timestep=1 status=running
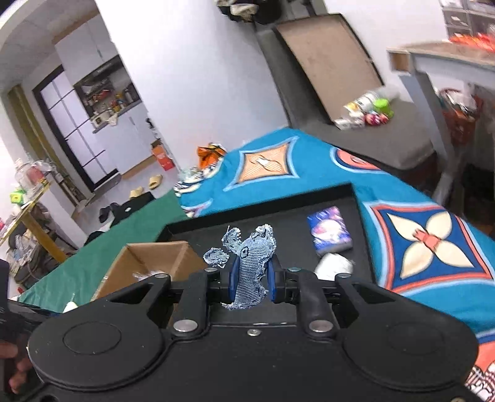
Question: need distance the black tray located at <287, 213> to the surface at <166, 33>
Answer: about 138.6 cm

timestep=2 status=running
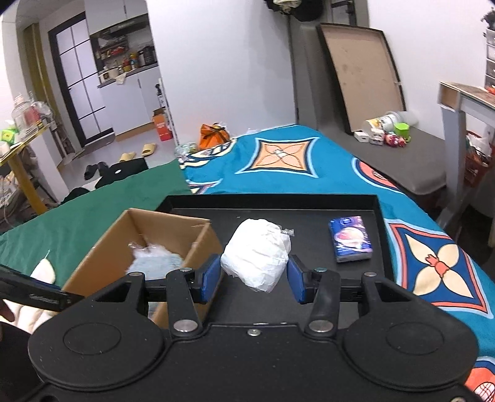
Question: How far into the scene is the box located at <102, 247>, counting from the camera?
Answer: about 25.1 cm

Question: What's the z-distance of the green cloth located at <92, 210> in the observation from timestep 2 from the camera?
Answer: about 48.6 cm

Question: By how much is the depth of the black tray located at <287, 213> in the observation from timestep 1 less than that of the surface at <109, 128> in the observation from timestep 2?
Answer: 207.4 cm

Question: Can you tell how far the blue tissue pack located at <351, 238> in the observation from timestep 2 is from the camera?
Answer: about 28.6 cm

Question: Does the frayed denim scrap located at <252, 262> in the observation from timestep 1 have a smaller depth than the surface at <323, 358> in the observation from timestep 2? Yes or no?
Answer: no

